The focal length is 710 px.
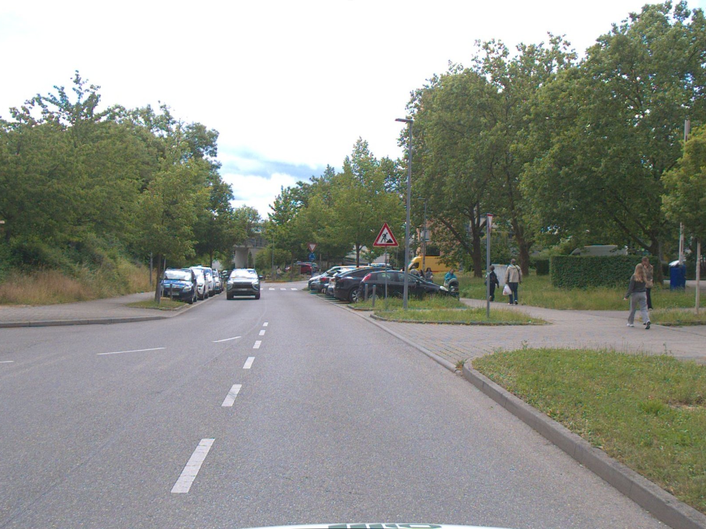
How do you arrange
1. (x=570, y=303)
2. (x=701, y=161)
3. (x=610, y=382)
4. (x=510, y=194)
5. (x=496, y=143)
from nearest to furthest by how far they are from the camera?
(x=610, y=382)
(x=701, y=161)
(x=570, y=303)
(x=496, y=143)
(x=510, y=194)

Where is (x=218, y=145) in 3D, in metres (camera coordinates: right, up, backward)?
(-12.91, 10.93, -68.23)

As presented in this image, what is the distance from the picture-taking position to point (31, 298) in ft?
76.3

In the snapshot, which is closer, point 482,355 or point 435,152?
point 482,355

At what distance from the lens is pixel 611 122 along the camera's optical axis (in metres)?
31.3

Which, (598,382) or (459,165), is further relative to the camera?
(459,165)

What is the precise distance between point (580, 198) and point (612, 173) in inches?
145

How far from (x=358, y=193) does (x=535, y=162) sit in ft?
43.0

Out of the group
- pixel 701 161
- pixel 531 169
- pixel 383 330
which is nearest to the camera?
pixel 383 330

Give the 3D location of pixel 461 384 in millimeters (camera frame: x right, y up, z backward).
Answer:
(1420, -1490, -9330)

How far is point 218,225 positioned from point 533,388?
5051 cm

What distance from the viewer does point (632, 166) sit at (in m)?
32.6

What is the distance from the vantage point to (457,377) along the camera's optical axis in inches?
391

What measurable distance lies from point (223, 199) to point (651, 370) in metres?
51.8

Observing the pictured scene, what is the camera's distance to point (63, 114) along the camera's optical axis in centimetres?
3267

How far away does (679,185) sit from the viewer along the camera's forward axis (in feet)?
67.4

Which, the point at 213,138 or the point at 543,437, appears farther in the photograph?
the point at 213,138

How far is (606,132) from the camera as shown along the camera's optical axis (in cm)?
3272

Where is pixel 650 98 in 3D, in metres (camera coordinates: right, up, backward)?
(12.50, 6.66, -29.99)

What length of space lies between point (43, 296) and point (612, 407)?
69.3ft

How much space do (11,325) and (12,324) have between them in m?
0.31

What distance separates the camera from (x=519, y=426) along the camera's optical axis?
22.5 ft

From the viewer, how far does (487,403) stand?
26.3 ft
